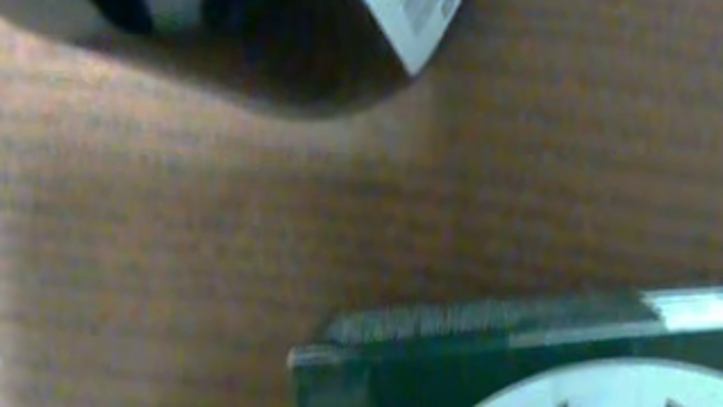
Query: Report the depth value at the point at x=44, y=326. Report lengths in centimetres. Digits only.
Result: 10.2
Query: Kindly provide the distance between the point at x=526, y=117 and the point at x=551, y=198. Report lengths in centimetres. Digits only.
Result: 1.1
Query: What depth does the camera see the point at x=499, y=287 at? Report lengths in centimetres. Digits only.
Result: 9.4
